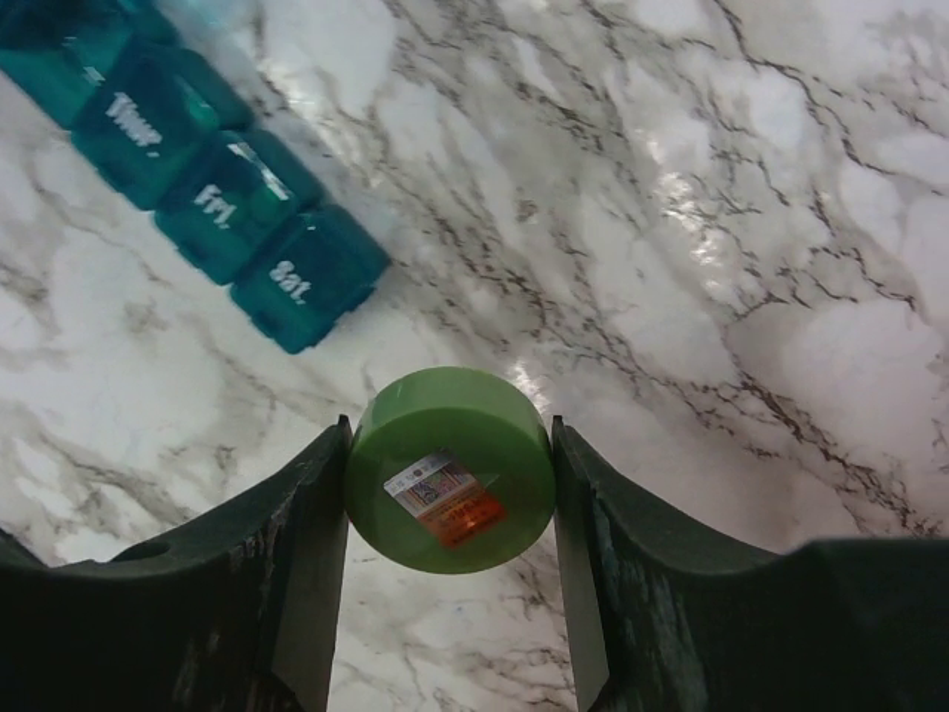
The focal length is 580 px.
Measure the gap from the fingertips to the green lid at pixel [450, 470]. 0.026 m
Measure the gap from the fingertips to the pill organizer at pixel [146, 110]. 0.118 m
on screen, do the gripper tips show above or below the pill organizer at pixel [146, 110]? below
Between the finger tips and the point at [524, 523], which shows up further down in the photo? the point at [524, 523]
